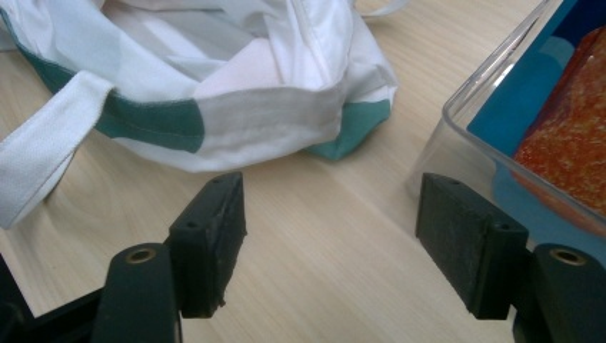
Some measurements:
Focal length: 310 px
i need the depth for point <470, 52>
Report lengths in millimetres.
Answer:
261 mm
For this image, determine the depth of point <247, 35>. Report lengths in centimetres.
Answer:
24.9 cm
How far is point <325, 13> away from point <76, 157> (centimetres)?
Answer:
20.4 cm
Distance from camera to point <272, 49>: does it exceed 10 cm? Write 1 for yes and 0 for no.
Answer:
1
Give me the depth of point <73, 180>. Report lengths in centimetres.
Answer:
21.9 cm
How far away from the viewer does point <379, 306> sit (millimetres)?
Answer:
177 mm
